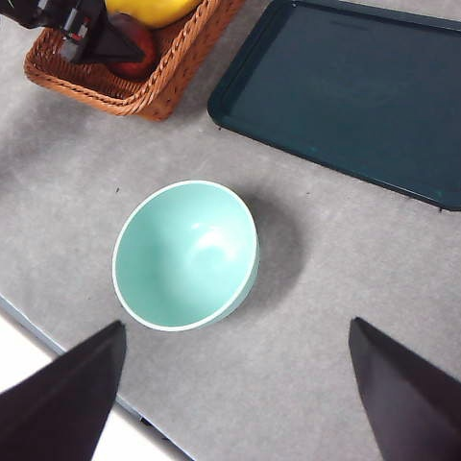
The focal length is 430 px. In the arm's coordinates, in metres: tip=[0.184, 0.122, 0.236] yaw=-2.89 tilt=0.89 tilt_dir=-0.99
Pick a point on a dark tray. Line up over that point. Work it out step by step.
Dark tray: pixel (374, 91)
Where the gripper would land: (350, 400)
Gap right in the image: about 0.050 m
Gap up in the image: about 0.249 m
Image right, in the arm's axes = (cos(yaw), sin(yaw)) = (cos(-2.89), sin(-2.89)) = (-0.969, -0.249)
Image up, in the arm's axes = (-sin(yaw), cos(yaw)) = (0.249, -0.969)
Move = gap right * image right + gap up * image up = 0.050 * (-0.969, -0.249) + 0.249 * (0.249, -0.969) = (0.014, -0.254) m
Target = tip + move = (0.184, 0.122) + (0.014, -0.254) = (0.198, -0.132) m
Length of the move = sqrt(0.014^2 + (-0.254)^2) = 0.254 m
Already lined up (within 0.02 m)? 0.254 >= 0.02, so no
